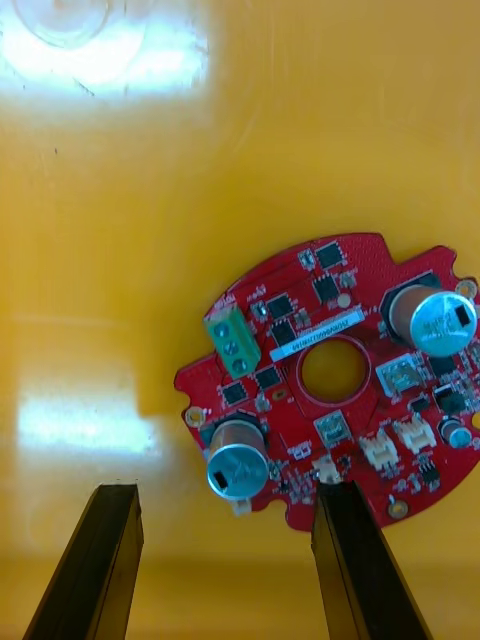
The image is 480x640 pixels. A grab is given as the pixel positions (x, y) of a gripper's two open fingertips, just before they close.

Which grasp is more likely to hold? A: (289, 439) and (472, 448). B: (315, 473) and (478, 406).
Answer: B

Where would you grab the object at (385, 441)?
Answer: [[372, 396], [414, 476]]

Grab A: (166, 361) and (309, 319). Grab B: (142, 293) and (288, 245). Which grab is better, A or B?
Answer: A

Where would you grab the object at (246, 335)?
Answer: [[182, 359], [287, 309]]

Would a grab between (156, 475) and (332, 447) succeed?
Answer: Yes

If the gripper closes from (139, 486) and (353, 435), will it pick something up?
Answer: Yes

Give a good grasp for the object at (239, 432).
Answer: [[174, 445], [305, 448]]

